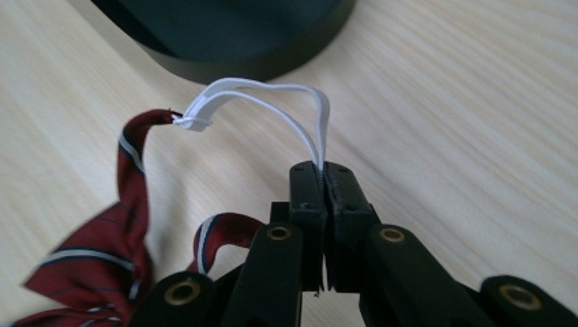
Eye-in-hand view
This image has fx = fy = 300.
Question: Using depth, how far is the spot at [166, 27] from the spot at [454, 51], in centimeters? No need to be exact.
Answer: approx 17 centimeters

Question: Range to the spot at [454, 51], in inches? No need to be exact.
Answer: That's 7 inches.

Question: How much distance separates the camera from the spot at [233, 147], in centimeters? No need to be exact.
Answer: Maybe 17 centimeters.

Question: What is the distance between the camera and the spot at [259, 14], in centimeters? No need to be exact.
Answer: 18 centimeters.

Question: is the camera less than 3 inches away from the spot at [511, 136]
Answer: no

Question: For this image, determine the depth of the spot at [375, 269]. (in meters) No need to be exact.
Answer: Somewhere near 0.06 meters.

